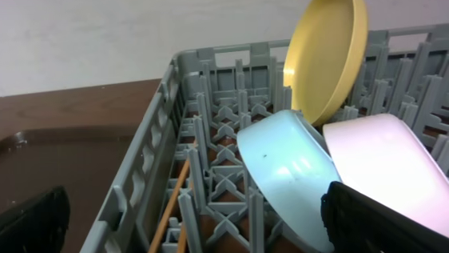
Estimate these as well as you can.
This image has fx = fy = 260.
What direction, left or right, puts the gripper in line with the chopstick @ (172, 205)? left
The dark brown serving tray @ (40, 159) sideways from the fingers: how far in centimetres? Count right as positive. -24.0
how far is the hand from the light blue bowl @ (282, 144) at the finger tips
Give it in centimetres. 11.6
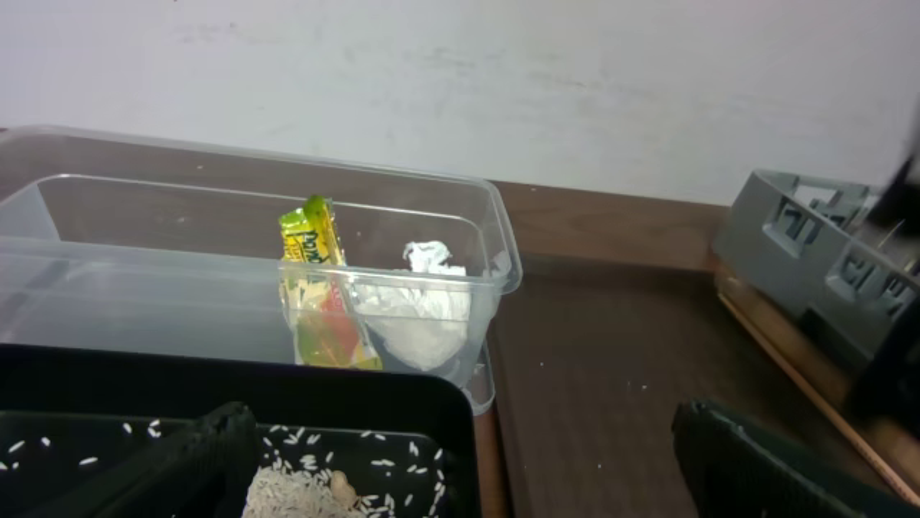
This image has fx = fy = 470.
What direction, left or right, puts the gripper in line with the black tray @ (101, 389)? left
